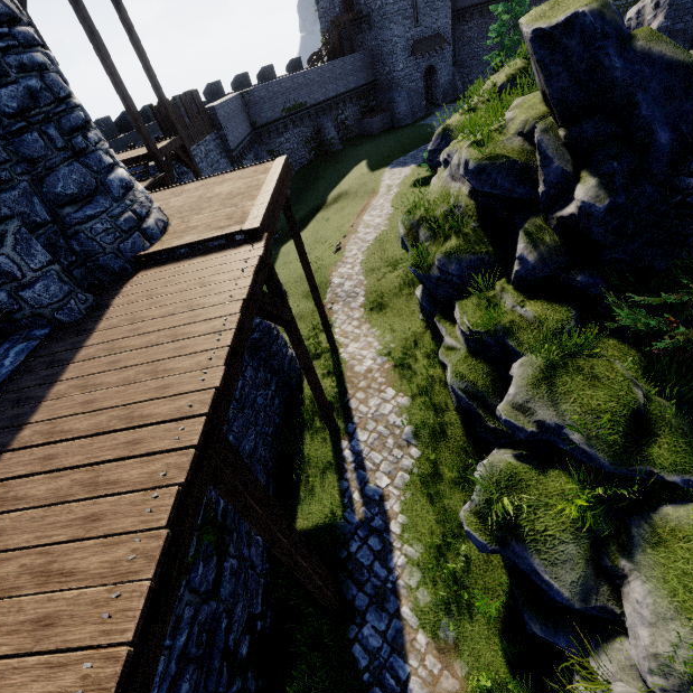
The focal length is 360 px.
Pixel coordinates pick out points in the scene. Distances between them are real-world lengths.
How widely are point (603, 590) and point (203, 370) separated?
239 inches

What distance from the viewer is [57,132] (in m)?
5.63

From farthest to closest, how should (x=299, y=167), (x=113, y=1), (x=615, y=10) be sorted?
(x=299, y=167)
(x=113, y=1)
(x=615, y=10)

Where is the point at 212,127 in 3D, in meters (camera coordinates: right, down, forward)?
(-8.33, -13.61, 22.25)

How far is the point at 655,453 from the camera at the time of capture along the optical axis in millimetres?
5174

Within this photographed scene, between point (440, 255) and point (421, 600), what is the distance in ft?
24.7

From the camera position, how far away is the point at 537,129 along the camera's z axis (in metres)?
7.46

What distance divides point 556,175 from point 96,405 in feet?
28.5

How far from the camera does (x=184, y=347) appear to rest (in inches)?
161

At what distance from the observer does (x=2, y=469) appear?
3236 mm

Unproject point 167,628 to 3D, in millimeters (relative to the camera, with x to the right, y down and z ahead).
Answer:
(-1154, 1818, 2308)

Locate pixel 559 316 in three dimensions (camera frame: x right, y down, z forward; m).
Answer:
(4.09, -0.58, 6.89)

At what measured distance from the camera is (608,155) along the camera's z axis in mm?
6583

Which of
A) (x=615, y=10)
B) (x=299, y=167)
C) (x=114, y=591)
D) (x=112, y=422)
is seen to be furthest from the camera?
(x=299, y=167)

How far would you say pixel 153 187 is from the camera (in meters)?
13.1

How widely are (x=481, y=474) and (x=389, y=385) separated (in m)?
4.30

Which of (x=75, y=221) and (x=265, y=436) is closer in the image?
(x=75, y=221)

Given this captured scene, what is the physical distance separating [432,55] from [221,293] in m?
46.1

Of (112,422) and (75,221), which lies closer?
(112,422)

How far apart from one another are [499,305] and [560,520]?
165 inches

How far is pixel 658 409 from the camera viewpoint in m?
5.47

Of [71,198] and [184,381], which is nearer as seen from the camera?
[184,381]

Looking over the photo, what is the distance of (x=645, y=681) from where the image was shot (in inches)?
162
